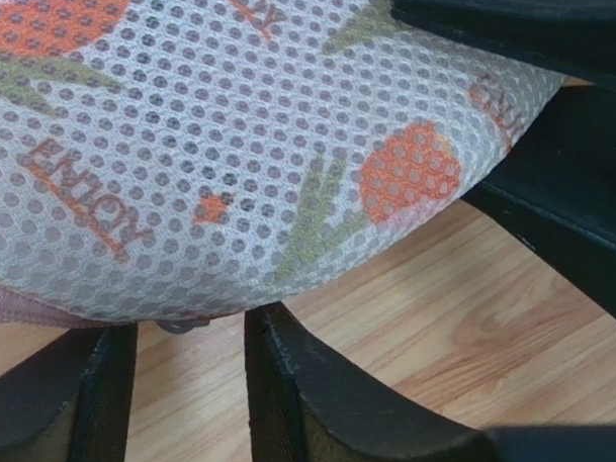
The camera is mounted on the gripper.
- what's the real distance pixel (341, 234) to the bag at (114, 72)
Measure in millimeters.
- 48 mm
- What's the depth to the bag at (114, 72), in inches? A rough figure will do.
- 4 in
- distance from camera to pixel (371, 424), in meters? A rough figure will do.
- 0.08 m
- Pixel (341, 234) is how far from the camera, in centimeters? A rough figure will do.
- 12 cm
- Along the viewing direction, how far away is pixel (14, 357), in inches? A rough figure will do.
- 6 in
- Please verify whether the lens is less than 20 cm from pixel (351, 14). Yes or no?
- yes
